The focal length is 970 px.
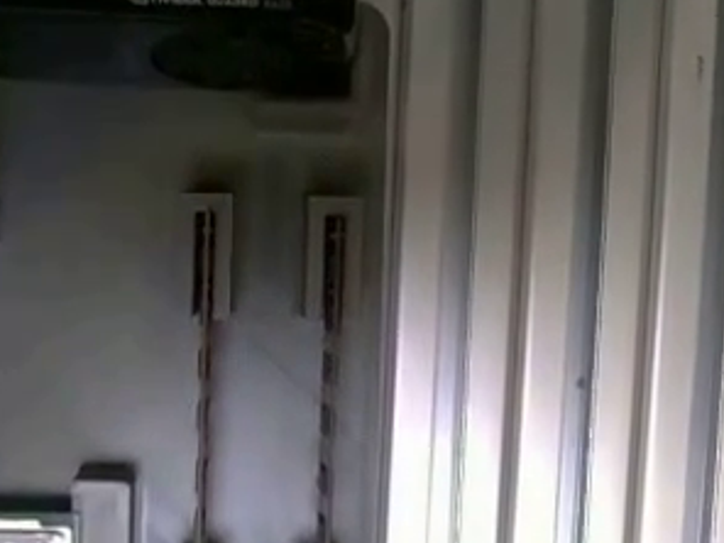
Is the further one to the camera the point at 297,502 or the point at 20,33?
the point at 297,502

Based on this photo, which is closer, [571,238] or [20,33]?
[20,33]

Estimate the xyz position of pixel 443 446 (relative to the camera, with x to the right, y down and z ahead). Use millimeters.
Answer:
(25, 54, 302)

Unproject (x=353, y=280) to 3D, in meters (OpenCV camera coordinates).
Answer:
(-0.003, 0.003, 0.291)

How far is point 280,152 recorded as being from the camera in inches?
11.28

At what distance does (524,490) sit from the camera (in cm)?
30.6

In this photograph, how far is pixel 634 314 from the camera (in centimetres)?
30.8

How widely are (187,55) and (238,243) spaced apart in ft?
0.223

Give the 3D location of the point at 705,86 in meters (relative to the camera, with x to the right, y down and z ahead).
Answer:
(0.104, -0.056, 0.308)

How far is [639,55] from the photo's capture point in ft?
1.002

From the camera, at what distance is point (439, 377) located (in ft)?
0.988

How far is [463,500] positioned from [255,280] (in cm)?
9.5

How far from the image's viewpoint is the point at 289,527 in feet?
0.954

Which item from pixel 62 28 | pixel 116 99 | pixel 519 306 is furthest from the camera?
pixel 519 306

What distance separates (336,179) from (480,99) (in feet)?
0.167

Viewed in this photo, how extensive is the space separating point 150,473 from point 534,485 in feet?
0.390

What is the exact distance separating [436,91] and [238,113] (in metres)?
0.061

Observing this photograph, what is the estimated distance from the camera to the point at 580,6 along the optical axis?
30.3 centimetres

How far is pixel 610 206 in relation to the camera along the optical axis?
0.306 metres

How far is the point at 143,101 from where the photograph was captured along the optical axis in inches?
11.08

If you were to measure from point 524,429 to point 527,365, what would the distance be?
2.0 centimetres

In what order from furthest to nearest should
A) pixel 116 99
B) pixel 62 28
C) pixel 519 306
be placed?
pixel 519 306 → pixel 116 99 → pixel 62 28

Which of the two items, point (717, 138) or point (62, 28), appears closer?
point (62, 28)
